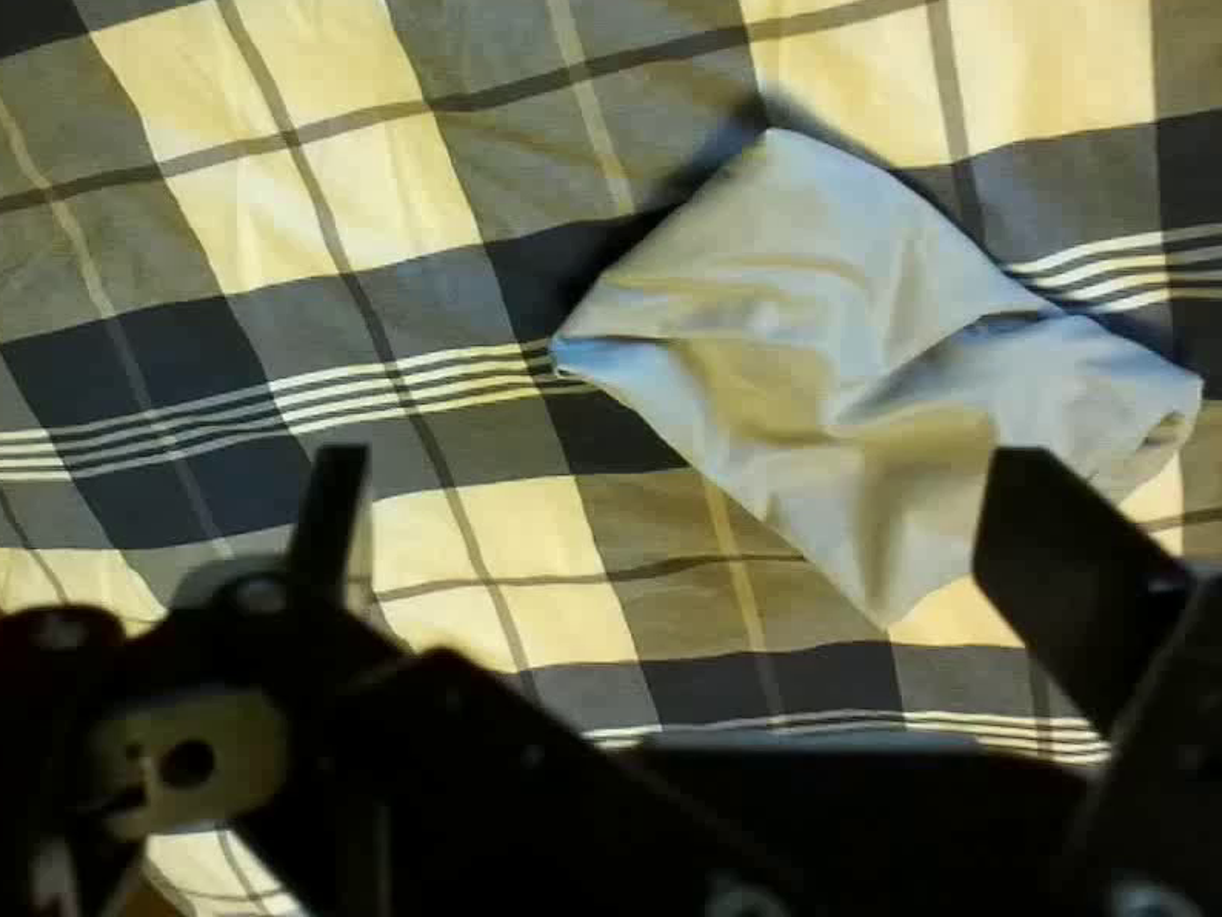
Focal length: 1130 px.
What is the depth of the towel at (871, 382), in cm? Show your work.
True span ≈ 17.4 cm
Edge pixels: (761, 520), (978, 249)
Span in the image = sqrt((978 - 761)^2 + (520 - 249)^2) = 347 px
Distance from the camera = focal length * true span / span in the image = 1130 * 17.4 / 347 = 56.7 cm
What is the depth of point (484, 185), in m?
0.571
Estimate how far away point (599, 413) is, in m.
0.625
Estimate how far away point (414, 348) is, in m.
0.631
